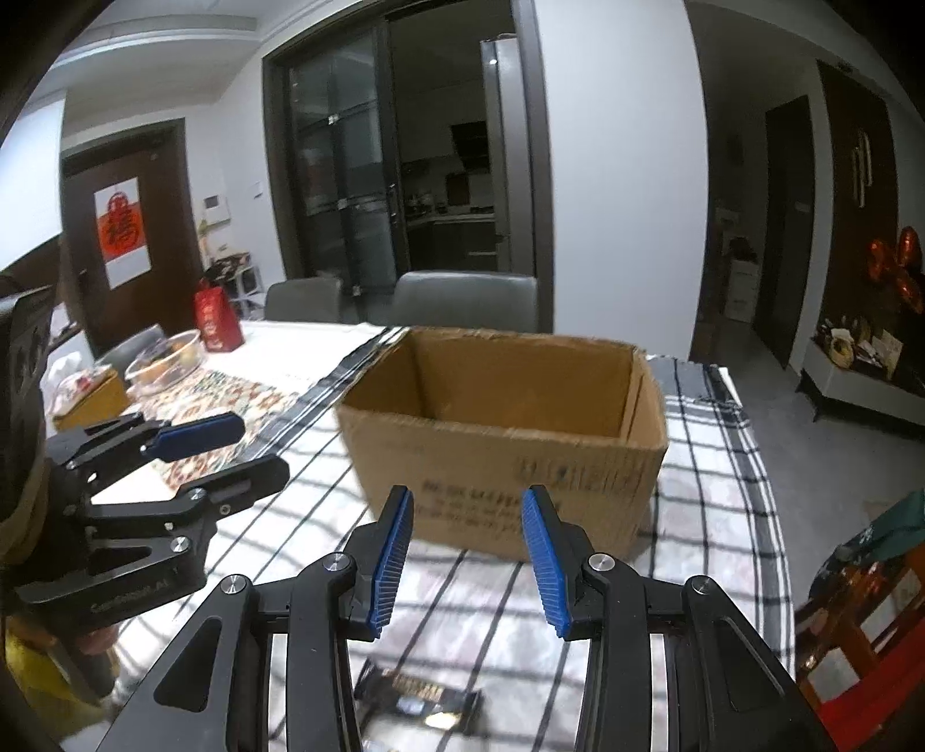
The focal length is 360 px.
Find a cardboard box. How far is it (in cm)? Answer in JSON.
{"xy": [451, 432], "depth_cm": 22.1}
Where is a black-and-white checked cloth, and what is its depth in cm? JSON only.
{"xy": [467, 625], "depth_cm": 24.4}
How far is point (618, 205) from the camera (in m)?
1.075
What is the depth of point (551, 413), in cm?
36.4
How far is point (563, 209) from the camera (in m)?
1.169
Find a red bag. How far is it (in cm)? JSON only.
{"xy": [217, 319], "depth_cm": 77.3}
